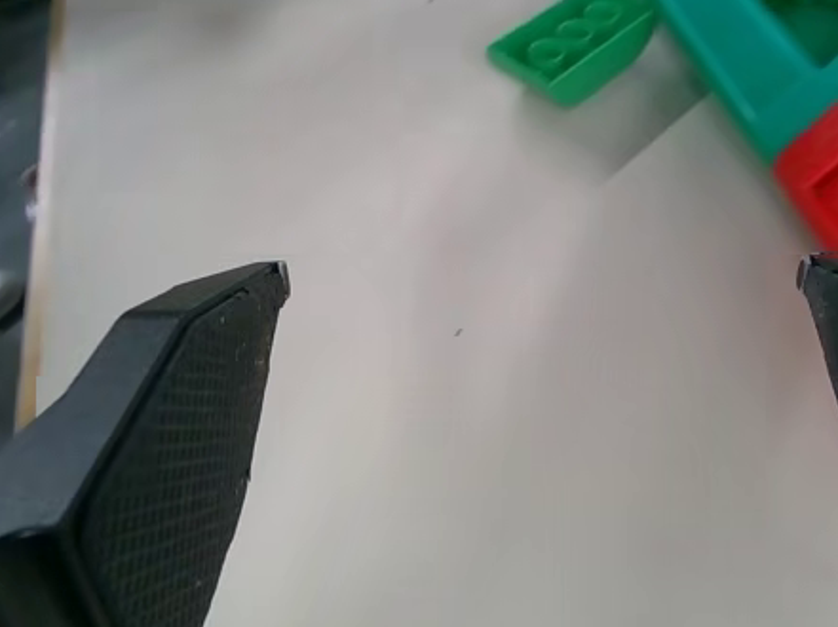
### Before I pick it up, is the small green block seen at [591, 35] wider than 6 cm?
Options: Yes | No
No

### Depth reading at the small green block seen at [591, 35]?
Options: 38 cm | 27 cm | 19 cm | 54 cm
27 cm

